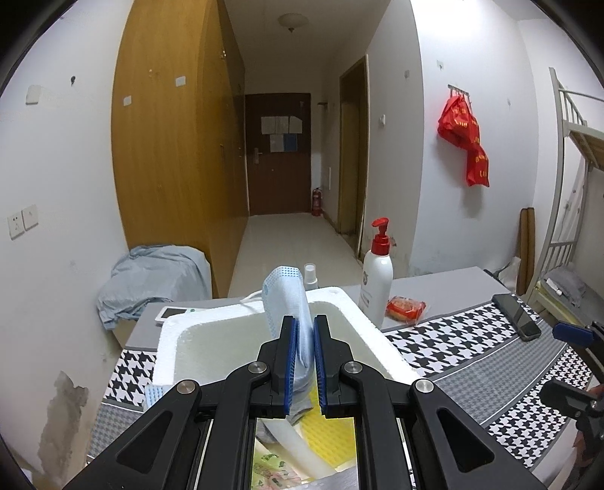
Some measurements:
point 310,162 range from camera: 356.8 cm
point 464,365 depth (from camera): 29.4 cm
point 277,303 depth: 13.9 cm
